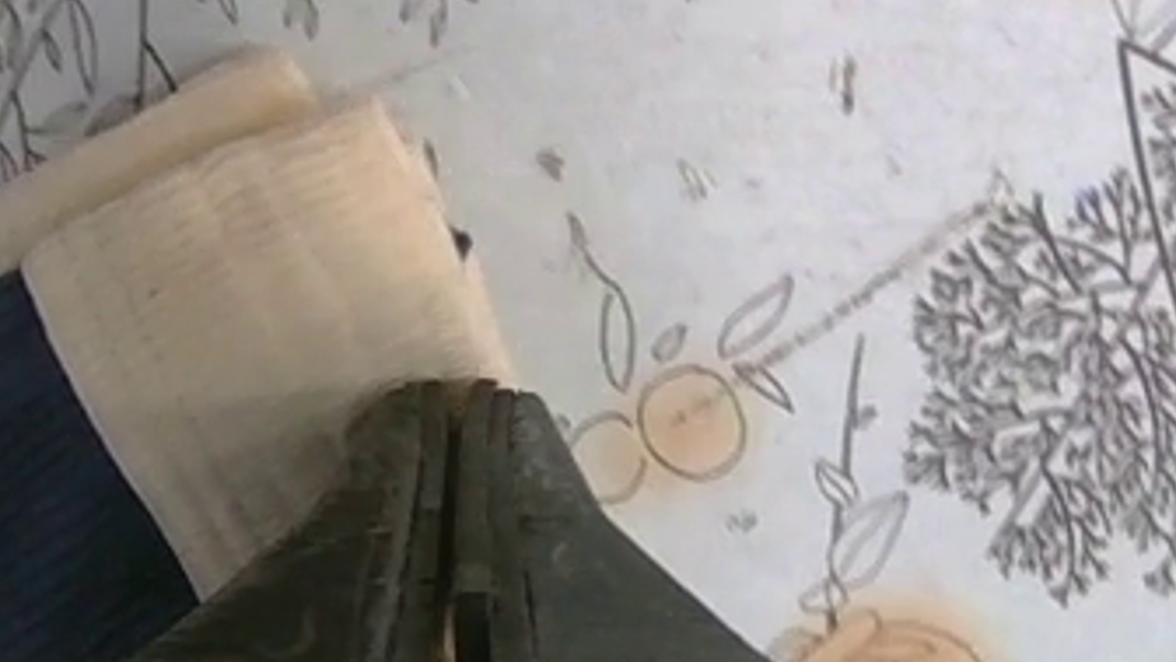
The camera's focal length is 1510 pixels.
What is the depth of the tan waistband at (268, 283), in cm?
14.2
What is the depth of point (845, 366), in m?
0.161
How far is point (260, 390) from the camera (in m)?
0.140
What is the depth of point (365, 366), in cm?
14.1
